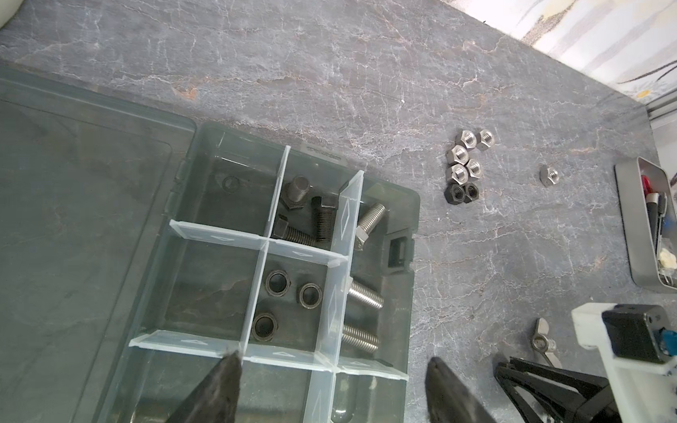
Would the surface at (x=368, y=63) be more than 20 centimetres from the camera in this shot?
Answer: yes
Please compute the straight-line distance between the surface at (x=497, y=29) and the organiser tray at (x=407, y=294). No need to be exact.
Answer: About 47 centimetres, straight-line.
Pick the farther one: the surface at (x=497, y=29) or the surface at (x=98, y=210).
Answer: It would be the surface at (x=497, y=29).
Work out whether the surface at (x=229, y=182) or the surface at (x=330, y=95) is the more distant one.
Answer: The surface at (x=330, y=95) sits farther back.
